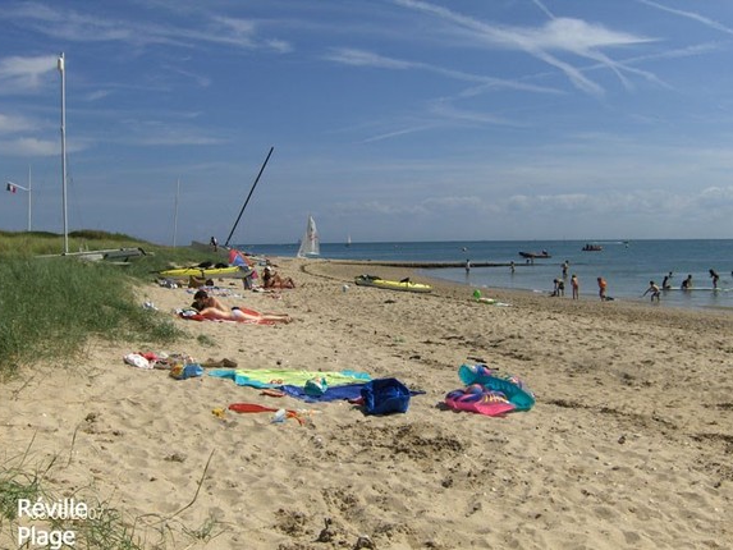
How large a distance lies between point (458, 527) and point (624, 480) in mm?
1737

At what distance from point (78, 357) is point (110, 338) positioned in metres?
1.45

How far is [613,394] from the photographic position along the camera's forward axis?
338 inches

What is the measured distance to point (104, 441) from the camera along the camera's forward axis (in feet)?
16.0

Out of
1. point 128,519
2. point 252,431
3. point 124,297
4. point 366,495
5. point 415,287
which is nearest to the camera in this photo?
point 128,519

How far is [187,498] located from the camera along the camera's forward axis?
4.13m

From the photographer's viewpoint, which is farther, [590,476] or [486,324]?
[486,324]

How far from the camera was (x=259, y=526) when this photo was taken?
3.90 metres

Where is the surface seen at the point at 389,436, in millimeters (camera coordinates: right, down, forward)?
(201, 1414, 5910)

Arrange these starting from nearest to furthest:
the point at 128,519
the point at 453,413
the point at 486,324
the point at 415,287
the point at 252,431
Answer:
the point at 128,519
the point at 252,431
the point at 453,413
the point at 486,324
the point at 415,287

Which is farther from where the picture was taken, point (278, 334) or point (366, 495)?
point (278, 334)

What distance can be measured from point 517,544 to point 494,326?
1041cm

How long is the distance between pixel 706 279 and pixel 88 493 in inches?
1731

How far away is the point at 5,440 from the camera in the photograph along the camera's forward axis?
4322 millimetres

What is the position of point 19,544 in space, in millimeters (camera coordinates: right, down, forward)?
(-1503, 1168, 2935)

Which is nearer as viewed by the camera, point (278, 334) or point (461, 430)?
point (461, 430)

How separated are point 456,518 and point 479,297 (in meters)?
19.5

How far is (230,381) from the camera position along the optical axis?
7306mm

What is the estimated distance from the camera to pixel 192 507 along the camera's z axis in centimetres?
400

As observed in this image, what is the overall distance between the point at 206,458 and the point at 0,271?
6.24 m

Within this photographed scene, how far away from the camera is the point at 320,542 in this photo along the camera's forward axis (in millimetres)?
3801

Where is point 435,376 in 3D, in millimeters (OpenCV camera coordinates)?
(894, 1317, 8757)

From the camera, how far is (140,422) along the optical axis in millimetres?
5556
